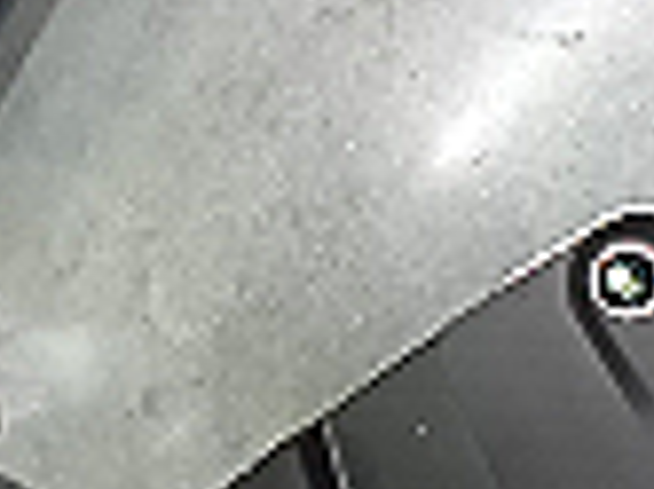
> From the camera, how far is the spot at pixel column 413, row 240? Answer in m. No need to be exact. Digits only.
0.94
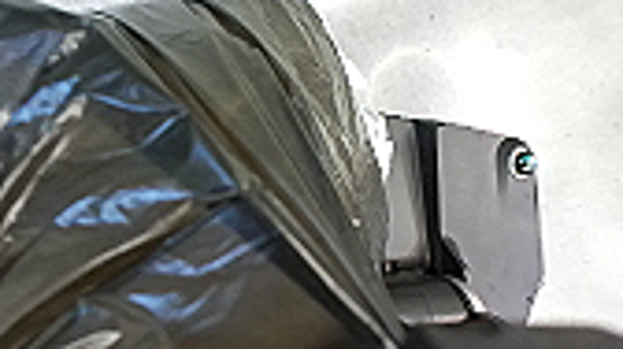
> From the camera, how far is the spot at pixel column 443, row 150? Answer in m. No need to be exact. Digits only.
0.55
